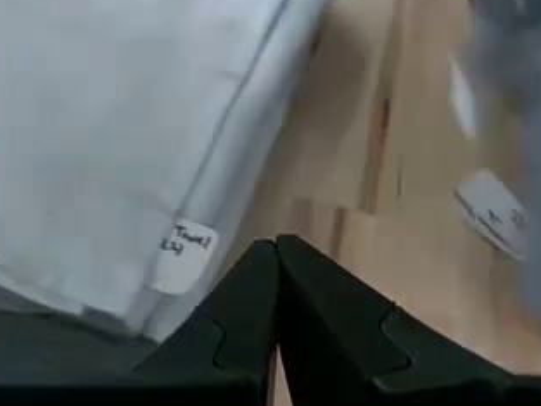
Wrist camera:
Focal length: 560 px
### Along whichever side is longest, how long is the white label near [189, 244] in centimeters?
3.2 cm.

### Give your best guess for how wide the white label near [189, 244] is. Report lengths in centimeters.
2.0 cm.

### If I drew a straight line from the white towel near [47, 120] to the white label near [189, 244], how long would it be in centimeters?
9.4 cm.

### What's the distance from my viewpoint to the white label near [189, 244] in centimeters?
24.2 cm.

